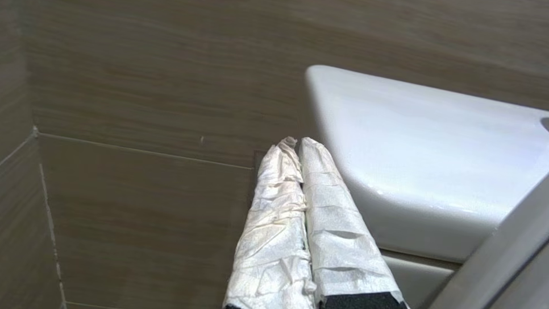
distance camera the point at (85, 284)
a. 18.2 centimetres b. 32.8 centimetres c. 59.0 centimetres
c
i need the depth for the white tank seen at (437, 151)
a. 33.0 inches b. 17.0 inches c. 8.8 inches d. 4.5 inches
c
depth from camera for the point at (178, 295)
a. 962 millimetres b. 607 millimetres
b
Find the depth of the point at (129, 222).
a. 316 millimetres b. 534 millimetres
b
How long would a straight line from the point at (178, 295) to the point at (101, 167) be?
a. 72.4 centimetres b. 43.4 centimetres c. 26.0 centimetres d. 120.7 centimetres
c
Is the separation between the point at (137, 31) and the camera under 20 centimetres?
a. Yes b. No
b
